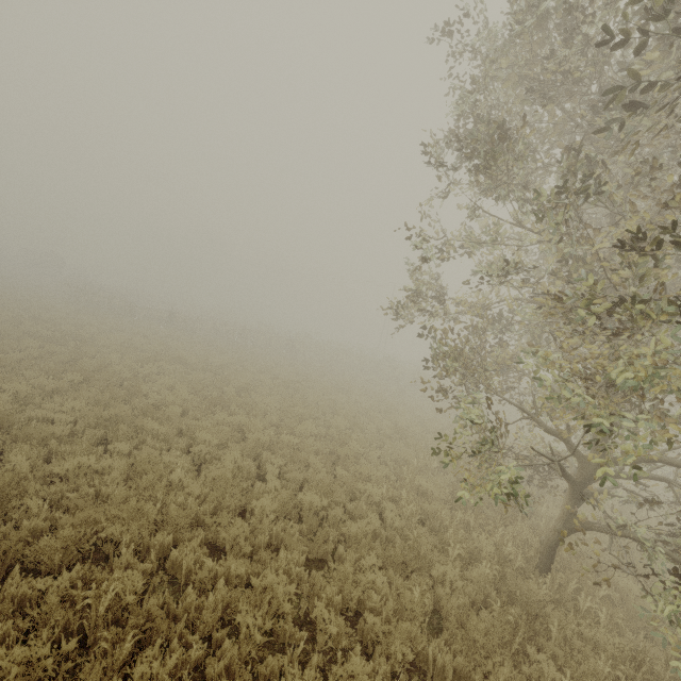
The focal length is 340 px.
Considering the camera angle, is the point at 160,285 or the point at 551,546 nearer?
the point at 551,546

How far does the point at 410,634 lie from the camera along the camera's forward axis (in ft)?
15.9

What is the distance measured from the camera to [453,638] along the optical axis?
16.4ft

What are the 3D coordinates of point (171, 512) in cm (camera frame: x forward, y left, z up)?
(566, 280, -285)

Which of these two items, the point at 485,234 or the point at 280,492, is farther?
the point at 280,492

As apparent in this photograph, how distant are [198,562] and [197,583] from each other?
1.54 feet

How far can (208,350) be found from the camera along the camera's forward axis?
21406 mm

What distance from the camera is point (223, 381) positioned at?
15.2 meters

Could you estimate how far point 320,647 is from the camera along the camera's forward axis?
4.59 meters

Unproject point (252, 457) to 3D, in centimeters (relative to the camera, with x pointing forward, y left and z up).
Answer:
(920, 237, -315)

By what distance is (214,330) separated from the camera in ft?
98.5

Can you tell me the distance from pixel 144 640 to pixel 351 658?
2.51m

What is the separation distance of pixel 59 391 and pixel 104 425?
258 cm

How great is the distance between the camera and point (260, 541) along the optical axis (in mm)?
5930

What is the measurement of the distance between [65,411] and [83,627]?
621cm

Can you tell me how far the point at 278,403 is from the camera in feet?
45.9

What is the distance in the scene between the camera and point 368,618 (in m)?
4.87

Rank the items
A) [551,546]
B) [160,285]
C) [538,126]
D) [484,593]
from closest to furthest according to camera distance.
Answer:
[484,593]
[551,546]
[538,126]
[160,285]

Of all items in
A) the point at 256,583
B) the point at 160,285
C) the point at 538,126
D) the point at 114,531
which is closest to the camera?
the point at 256,583

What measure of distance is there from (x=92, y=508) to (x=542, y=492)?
41.3 ft

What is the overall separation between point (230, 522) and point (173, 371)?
10007 mm

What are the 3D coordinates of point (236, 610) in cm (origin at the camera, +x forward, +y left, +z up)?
(463, 141, -367)

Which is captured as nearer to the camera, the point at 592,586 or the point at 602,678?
the point at 602,678
